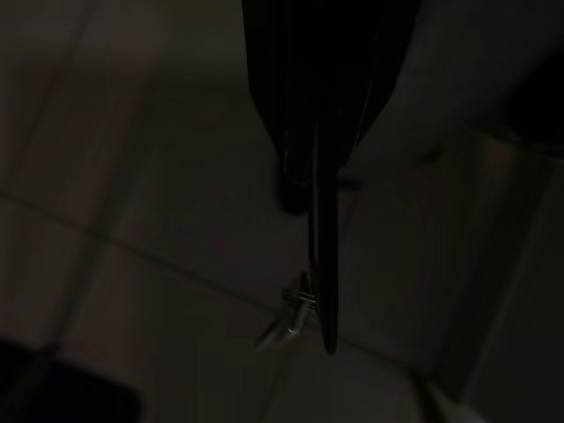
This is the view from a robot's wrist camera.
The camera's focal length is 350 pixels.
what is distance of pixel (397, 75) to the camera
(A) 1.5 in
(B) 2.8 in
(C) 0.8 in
B
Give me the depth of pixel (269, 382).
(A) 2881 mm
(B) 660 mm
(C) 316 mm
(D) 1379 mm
B
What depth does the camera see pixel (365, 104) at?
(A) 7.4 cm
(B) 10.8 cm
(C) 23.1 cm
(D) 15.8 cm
A
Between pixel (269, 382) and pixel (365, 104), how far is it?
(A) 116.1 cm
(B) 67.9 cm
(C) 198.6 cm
B
